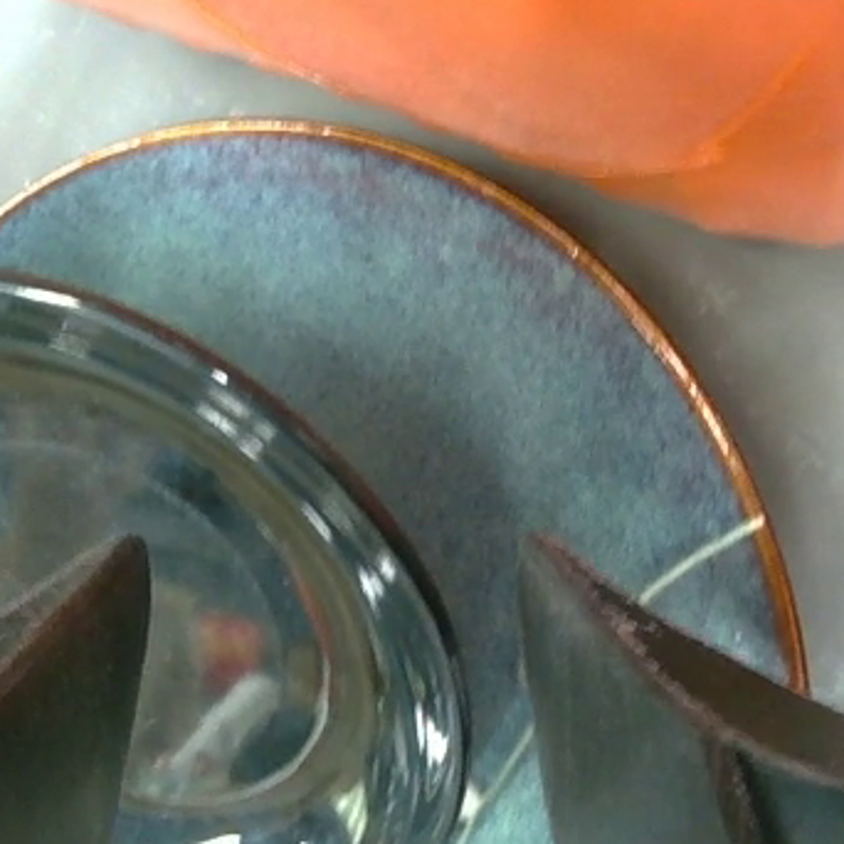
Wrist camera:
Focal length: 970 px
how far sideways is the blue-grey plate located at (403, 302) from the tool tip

Right: 0.5 inches

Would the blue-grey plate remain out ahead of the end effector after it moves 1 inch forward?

Yes

